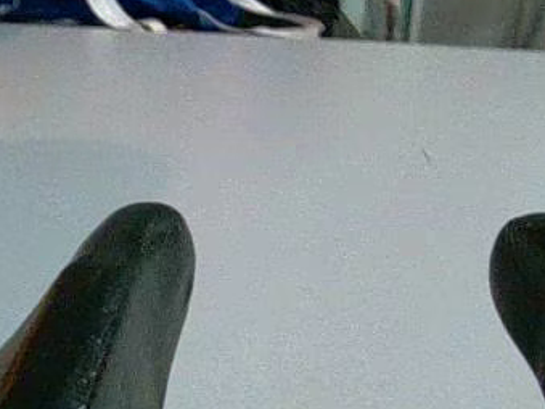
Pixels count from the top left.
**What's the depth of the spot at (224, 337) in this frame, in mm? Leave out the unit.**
274

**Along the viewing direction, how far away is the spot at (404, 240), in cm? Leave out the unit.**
35.6

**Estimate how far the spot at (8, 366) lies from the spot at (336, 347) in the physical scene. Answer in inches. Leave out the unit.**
8.6

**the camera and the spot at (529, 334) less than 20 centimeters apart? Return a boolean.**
true

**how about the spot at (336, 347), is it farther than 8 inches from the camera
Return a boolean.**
true

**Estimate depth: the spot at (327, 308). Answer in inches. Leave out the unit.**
11.6

